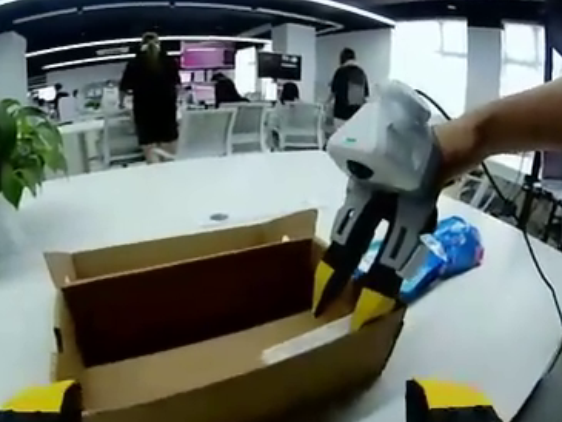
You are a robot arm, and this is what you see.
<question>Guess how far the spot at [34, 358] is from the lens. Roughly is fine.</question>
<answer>about 10 in</answer>
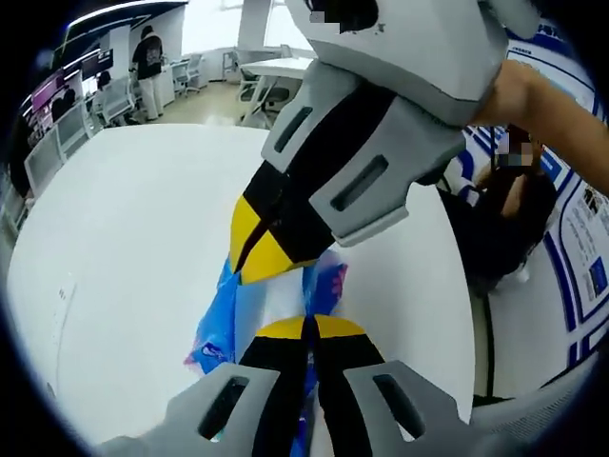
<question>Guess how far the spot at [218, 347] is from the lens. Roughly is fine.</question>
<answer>about 4 in</answer>
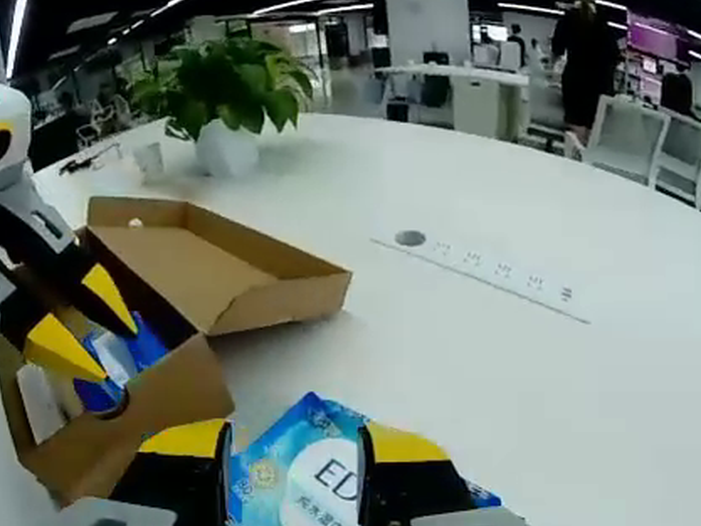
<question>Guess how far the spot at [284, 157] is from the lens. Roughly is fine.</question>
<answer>about 31 in</answer>
